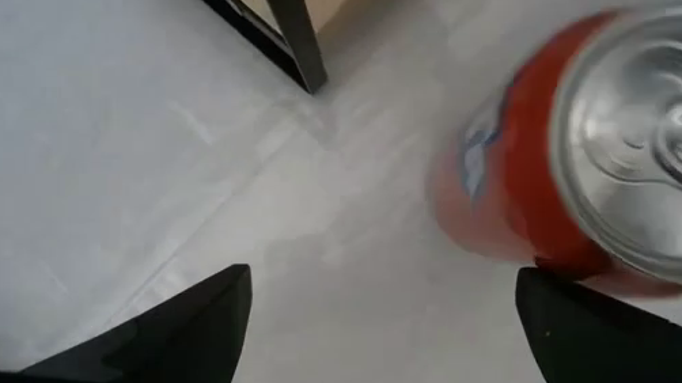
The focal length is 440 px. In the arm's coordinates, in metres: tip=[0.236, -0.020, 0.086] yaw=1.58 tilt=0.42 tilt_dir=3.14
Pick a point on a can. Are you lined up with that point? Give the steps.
Can: at (603, 179)
Going straight down, the gripper lands at: (365, 260)
Offset right in the image ≈ 0.039 m
Offset up in the image ≈ 0.022 m
Image right, in the arm's axes = (cos(yaw), sin(yaw)) = (cos(1.58), sin(1.58)) = (-0.009, 1.000)
Image up, in the arm's axes = (-sin(yaw), cos(yaw)) = (-1.000, -0.009)
Move = offset right × image right + offset up × image up = 0.039 × (-0.009, 1.000) + 0.022 × (-1.000, -0.009) = (-0.022, 0.039) m
New position = tip + move = (0.236, -0.020) + (-0.022, 0.039) = (0.214, 0.019) m
Distance to move = √((-0.022)² + 0.039²) = 0.045 m
Lined up (within 0.02 m)? 0.045 ≥ 0.02, so no
